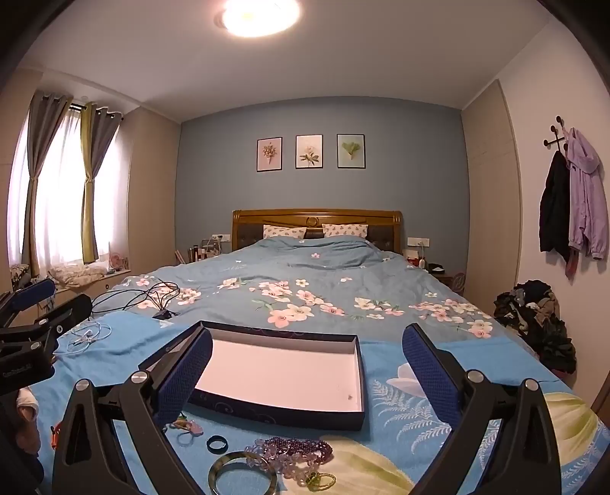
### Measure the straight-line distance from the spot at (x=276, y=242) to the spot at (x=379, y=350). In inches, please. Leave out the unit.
72.1

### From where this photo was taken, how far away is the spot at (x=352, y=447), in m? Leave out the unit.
0.179

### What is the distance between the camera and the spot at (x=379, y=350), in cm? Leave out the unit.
36.8

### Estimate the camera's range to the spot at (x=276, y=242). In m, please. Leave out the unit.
2.123

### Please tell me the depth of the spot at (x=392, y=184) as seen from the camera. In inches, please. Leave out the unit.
87.7

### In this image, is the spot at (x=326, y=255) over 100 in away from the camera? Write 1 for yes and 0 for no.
0

